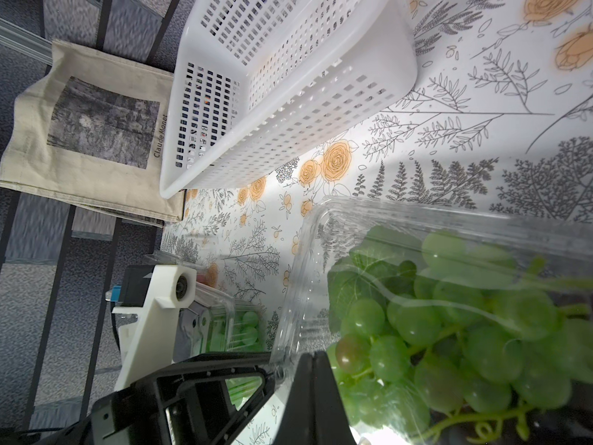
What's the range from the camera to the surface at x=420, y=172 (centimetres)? I'd say 18.7 centimetres.
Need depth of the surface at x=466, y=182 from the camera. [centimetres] The camera is 16.1 centimetres from the surface at x=466, y=182.
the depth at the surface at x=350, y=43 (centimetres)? Estimated at 11.9 centimetres.
